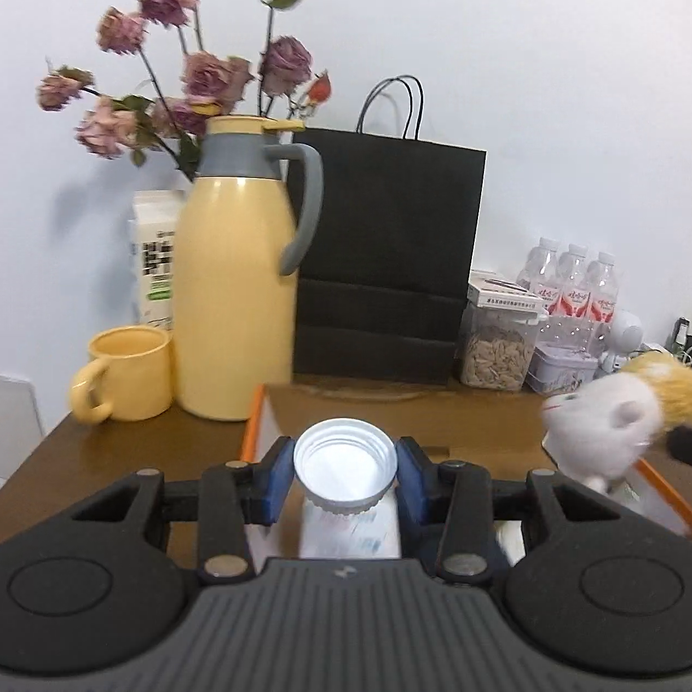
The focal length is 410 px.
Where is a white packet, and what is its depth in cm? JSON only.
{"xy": [350, 531], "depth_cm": 24.1}
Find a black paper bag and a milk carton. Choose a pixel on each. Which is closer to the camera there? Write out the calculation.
Black paper bag: at (388, 254), depth ≈ 51.9 cm
Milk carton: at (155, 254), depth ≈ 43.9 cm
Depths: 43.9 < 51.9
Answer: milk carton
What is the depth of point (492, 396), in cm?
39.2
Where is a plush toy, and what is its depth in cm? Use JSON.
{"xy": [640, 413], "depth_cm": 17.7}
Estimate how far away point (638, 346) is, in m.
0.627
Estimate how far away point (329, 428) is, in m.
0.144
